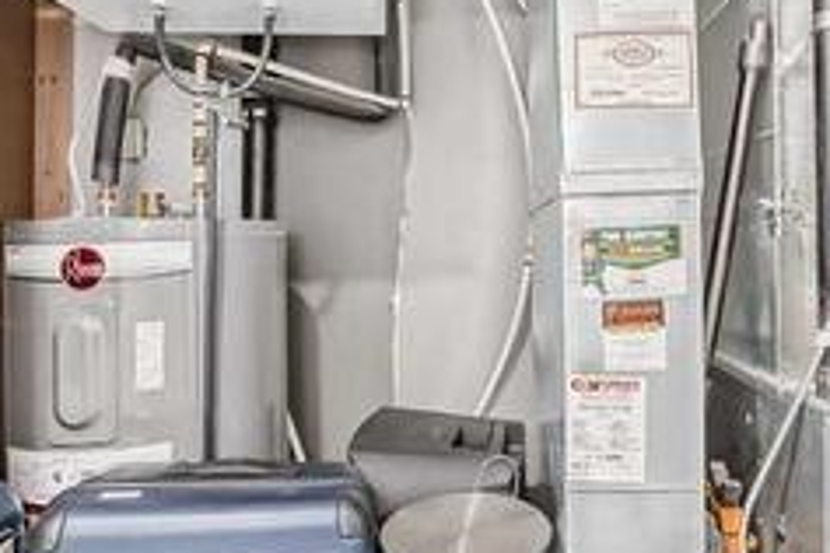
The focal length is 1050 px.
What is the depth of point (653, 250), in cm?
145.3
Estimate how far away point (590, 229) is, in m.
1.456
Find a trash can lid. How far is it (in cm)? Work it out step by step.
Position in the image: (467, 544)
Endpoints: (383, 547), (551, 537)
Apparent span = √((551 − 383)² + (547 − 537)²) = 168 px
Real span ≈ 23.9 cm
Distance = focal length × real span ÷ apparent span = 1050 × 23.9 ÷ 168 = 149.4 cm
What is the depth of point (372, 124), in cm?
219.1
